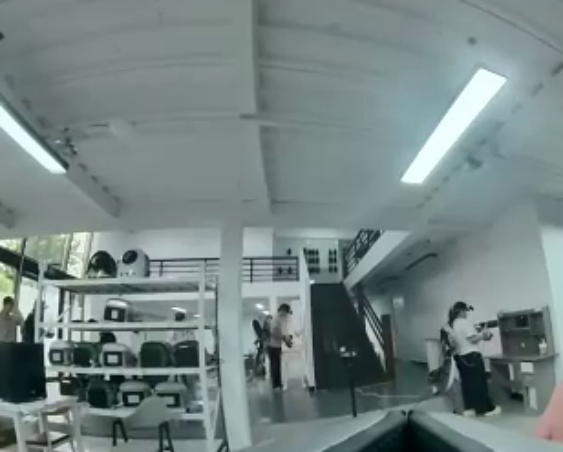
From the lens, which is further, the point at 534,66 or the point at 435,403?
the point at 435,403

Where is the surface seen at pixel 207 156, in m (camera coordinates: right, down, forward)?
(-0.735, -0.673, 2.922)

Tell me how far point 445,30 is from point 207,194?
9.867ft

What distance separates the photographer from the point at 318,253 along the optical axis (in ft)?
20.69

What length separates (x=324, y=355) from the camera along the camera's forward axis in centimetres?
473.3

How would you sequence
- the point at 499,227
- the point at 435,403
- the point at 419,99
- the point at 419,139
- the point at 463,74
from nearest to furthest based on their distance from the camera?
the point at 463,74
the point at 419,99
the point at 419,139
the point at 435,403
the point at 499,227

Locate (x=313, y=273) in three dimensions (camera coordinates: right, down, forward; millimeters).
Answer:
(668, 1037, 6146)

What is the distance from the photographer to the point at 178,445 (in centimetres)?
275.6

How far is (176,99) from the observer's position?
225.0 cm

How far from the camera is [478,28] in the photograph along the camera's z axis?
1.27 m

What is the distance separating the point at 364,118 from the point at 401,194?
1.43m

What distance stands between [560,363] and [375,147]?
11.055ft

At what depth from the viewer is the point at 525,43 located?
119.8 centimetres

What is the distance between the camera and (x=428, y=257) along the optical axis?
4786mm

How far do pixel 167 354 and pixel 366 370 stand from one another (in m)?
3.49

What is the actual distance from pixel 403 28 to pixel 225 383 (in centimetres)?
350.4

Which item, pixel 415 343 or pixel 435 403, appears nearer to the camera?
pixel 435 403

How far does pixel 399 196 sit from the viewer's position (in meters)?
3.33

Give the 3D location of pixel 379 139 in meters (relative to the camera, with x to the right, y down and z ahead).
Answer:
(0.836, -0.814, 2.431)

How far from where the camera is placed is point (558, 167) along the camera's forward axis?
83.43 inches

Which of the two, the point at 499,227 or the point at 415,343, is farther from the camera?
the point at 415,343

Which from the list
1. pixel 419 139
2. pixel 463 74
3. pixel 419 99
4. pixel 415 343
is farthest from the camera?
pixel 415 343

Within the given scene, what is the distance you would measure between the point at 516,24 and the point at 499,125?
100.6 cm
